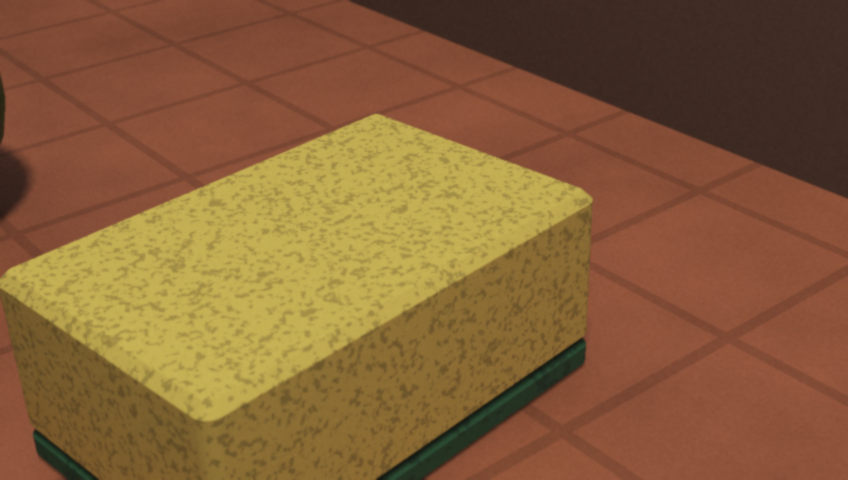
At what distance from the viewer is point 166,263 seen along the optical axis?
0.212 m

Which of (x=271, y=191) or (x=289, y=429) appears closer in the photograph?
(x=289, y=429)

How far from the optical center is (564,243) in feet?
0.755

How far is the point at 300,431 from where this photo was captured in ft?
0.626

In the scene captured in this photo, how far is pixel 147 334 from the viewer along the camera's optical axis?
0.193 meters

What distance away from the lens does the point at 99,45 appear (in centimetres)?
43.0

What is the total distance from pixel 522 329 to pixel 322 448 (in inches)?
2.00

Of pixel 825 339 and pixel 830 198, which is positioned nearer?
pixel 825 339

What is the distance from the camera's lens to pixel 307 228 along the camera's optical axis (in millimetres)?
222

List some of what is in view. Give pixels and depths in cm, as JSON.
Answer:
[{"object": "sponge", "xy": [306, 316], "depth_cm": 19.6}]

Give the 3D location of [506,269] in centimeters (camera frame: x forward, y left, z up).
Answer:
(21.8, -1.5, -0.5)

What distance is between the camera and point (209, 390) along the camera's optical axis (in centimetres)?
17.9

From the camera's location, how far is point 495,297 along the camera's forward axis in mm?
219

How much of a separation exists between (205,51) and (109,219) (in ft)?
0.407

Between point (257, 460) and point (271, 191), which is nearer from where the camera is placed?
point (257, 460)

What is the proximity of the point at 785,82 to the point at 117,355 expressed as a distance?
42.8 cm

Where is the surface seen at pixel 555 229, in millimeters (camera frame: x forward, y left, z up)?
(226, -25, 2)

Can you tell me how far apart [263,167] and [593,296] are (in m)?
0.082
